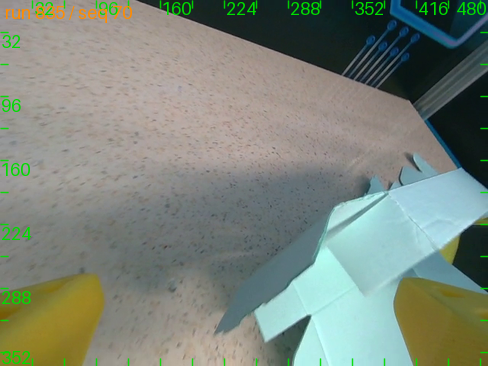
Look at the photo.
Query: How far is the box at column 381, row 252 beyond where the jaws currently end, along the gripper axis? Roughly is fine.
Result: 6 centimetres
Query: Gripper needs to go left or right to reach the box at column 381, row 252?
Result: Right
